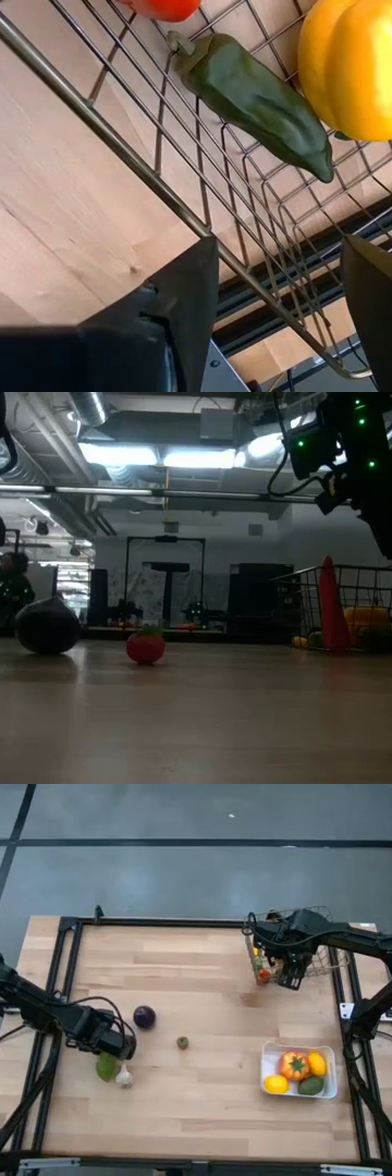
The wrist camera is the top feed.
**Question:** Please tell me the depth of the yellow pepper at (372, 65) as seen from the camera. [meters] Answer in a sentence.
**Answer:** The estimated depth of the yellow pepper at (372, 65) from the camera is 0.176 meters.

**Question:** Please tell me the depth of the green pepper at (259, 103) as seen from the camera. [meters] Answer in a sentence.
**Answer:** The estimated depth of the green pepper at (259, 103) from the camera is 0.201 meters.

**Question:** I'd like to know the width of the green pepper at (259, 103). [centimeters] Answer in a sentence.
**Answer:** The real width of the green pepper at (259, 103) is roughly 3.6 centimeters.

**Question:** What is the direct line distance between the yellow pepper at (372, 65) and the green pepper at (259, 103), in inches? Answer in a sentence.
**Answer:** Measured in 3D, the distance from the yellow pepper at (372, 65) to the green pepper at (259, 103) is 2.4 inches.

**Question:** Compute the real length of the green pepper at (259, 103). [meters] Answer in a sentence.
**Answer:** The span of the green pepper at (259, 103) along its longest direction is 0.122 meters.

